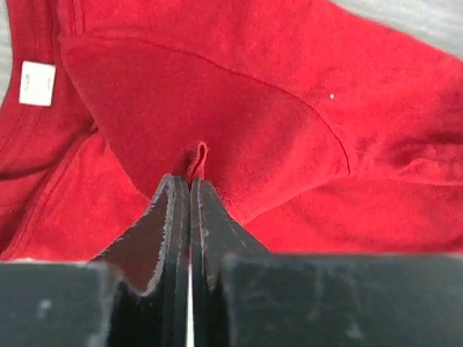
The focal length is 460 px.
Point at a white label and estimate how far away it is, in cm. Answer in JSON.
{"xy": [38, 76], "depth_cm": 29.7}
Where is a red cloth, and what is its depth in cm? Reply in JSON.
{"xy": [351, 139], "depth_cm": 39.9}
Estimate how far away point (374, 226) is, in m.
0.435
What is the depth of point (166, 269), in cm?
7.4
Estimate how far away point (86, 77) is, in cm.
29.7
